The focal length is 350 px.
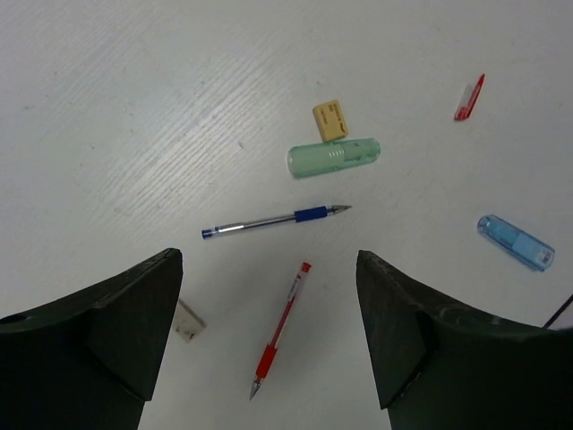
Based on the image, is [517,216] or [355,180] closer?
[355,180]

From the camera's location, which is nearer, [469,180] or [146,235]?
[146,235]

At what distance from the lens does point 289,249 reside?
0.325 m

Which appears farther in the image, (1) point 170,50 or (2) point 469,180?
(2) point 469,180

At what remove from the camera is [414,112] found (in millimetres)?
332

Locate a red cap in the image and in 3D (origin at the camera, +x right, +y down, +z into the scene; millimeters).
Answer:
[467,98], at (183, -117, 338)

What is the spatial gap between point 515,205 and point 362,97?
7.54 inches

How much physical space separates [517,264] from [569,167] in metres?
0.113

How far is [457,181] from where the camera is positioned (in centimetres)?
34.2

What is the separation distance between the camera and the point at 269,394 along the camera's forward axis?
33.2cm

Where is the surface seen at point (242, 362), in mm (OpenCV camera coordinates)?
(-35, 134, 326)

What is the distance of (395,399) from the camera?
9.6 centimetres

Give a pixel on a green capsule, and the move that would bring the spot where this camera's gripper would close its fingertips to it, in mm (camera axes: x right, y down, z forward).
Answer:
(333, 159), offset (53, -69, 164)

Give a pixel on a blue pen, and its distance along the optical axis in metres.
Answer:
(273, 219), 0.319 metres

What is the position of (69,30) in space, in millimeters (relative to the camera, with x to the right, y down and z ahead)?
(-175, -156, 290)

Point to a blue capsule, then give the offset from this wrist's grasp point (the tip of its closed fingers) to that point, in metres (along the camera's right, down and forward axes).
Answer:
(515, 243), offset (0.237, 0.008, 0.193)

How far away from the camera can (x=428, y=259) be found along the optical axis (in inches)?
13.52

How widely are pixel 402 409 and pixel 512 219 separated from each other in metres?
0.336

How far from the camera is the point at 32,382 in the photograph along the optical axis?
2.47 inches

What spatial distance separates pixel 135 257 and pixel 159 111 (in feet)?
0.423

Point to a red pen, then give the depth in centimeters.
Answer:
[279,331], 32.8 centimeters

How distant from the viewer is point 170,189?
30.8 cm
